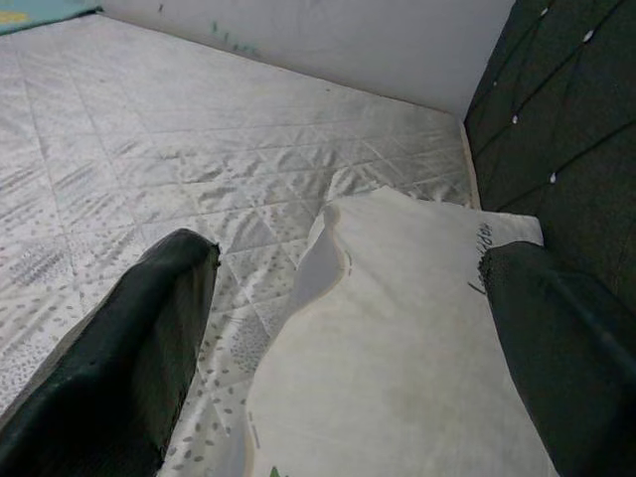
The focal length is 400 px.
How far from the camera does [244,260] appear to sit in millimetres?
613

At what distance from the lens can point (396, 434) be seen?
28.6 cm

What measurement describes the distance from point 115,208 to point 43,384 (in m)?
0.656

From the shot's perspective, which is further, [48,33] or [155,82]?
[48,33]

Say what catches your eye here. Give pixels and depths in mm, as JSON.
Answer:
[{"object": "pillow", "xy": [398, 348], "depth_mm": 340}]

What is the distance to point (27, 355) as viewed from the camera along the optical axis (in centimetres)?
43.6

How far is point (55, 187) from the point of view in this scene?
25.49 inches

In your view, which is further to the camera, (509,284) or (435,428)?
(435,428)

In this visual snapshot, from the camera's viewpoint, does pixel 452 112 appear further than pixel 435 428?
Yes

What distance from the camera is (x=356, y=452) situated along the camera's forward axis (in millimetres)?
281

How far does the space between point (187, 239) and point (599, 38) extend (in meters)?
0.712

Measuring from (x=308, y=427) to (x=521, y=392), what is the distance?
249 mm

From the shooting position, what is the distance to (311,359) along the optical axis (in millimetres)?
349

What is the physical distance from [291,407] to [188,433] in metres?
0.164

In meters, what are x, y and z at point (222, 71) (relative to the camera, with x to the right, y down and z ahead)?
(-0.284, -0.465, 1.151)

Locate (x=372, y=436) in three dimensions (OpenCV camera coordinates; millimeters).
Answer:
(36, 144, 287)

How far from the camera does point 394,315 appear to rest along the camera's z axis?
0.367 metres

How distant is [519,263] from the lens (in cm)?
8.7
